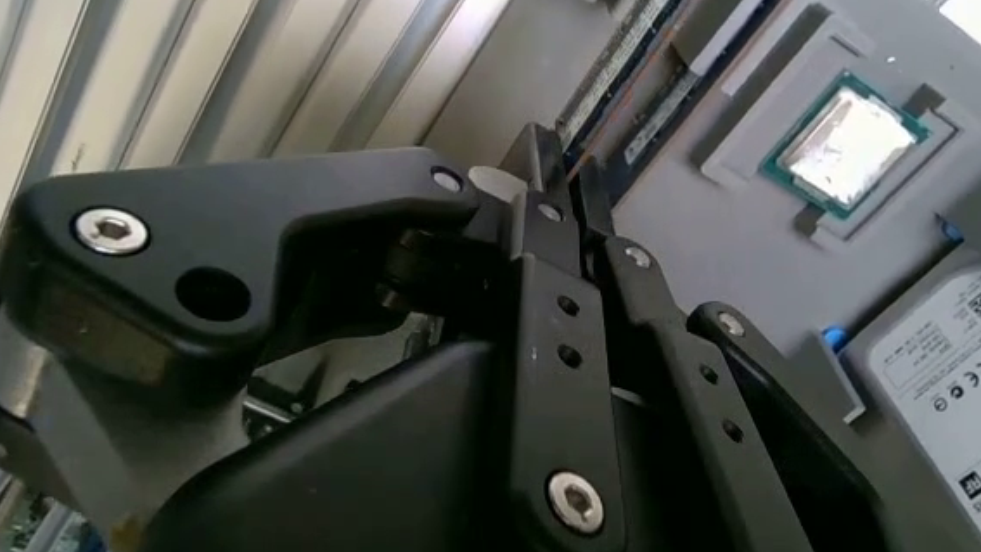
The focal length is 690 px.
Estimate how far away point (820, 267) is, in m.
0.24
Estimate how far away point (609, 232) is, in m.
0.14
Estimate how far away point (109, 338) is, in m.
0.06
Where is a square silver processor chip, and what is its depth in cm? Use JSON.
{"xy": [857, 134], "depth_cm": 20.2}
